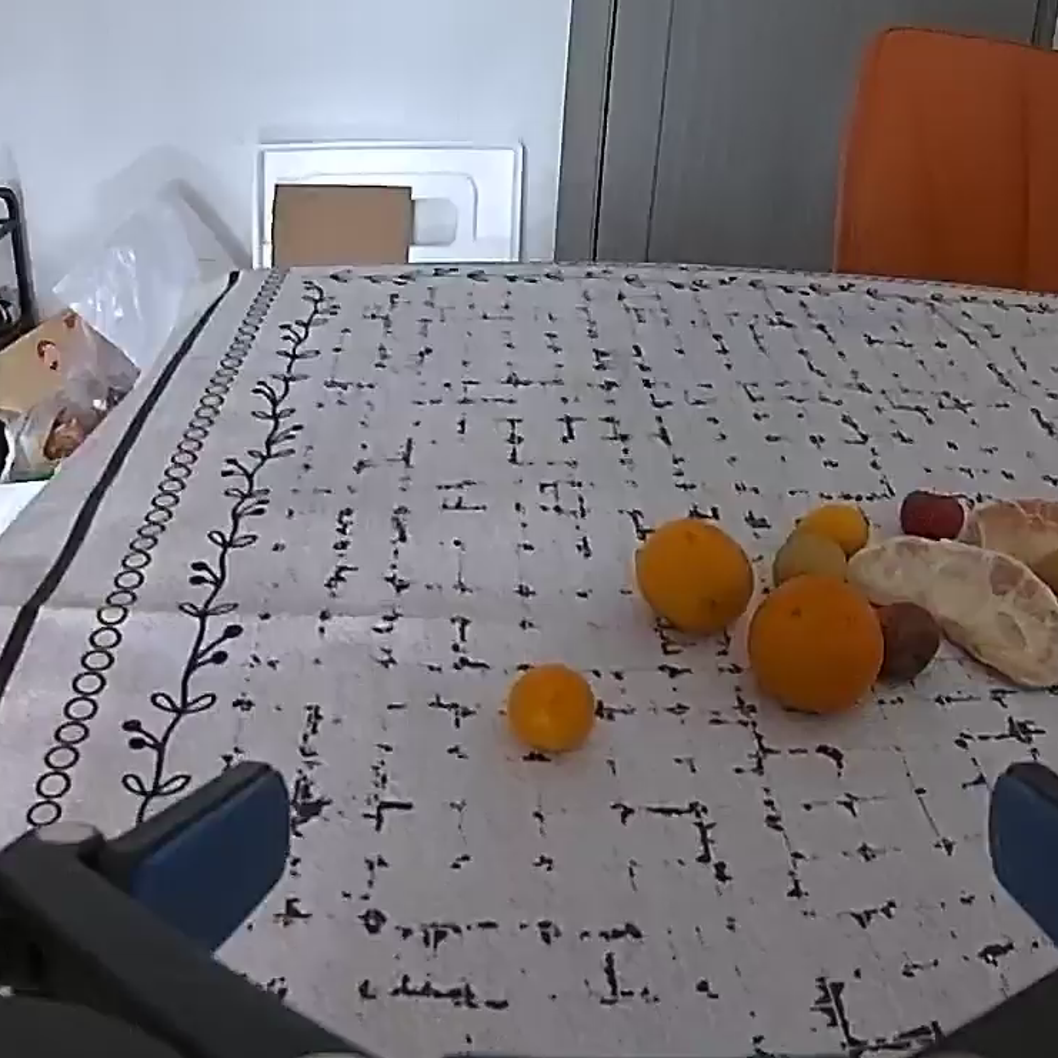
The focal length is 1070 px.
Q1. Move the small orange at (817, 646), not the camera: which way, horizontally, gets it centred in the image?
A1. Left

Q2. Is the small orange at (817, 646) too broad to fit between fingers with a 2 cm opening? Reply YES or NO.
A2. YES

